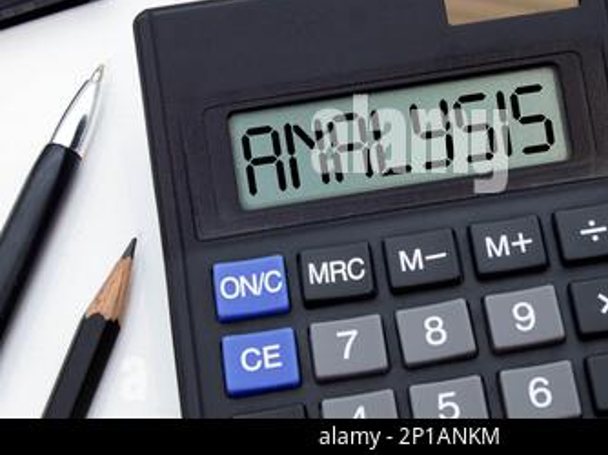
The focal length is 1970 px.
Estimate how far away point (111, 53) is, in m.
0.402
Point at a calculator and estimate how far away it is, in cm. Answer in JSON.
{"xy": [419, 201], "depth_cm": 36.2}
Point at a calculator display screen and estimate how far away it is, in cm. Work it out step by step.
Position in the image: (397, 137)
Opposite edges: (233, 162), (565, 115)
Apparent size = sqrt((565 - 233)^2 + (162 - 115)^2) = 335 px
Real size: about 6.2 cm
Depth = focal length * real size / apparent size = 1970 * 6.2 / 335 = 36.5 cm
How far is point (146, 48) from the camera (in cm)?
36.7
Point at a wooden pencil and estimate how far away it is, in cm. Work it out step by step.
Position in the image: (91, 344)
Opposite edges: (60, 417), (135, 239)
Apparent size = sqrt((135 - 60)^2 + (417 - 239)^2) = 193 px
Real size: about 3.6 cm
Depth = focal length * real size / apparent size = 1970 * 3.6 / 193 = 36.7 cm
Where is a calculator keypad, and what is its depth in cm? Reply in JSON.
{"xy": [450, 321], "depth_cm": 35.1}
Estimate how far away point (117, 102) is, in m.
0.396
